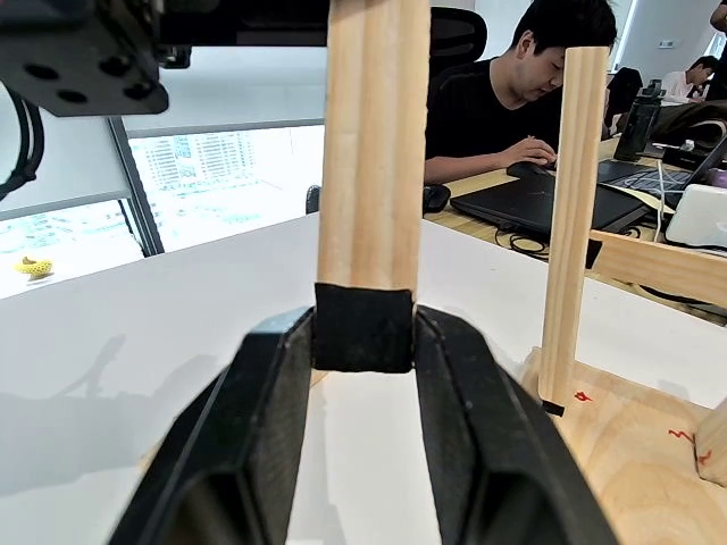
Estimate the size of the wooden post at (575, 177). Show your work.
Physical size ≈ 21.3 cm
Opposite edges: (556, 411), (587, 48)
Size in pixels = √((587 - 556)² + (411 - 48)²) = 364 px
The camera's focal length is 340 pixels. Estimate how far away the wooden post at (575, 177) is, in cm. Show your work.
Depth = focal length × physical size / size in pixels = 340 × 21.3 / 364 = 19.9 cm
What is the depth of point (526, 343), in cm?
33.2
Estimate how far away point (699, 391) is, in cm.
28.3
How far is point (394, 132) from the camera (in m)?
0.10
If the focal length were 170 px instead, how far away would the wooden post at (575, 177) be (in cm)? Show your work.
Depth = focal length × physical size / size in pixels = 170 × 21.3 / 364 = 9.9 cm
